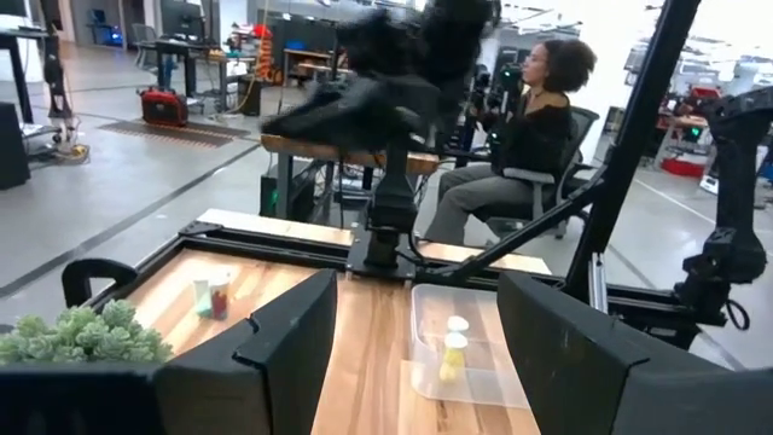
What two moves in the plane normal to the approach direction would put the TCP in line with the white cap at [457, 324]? right 7.5 cm, then down 23.9 cm
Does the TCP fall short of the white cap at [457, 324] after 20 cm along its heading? yes
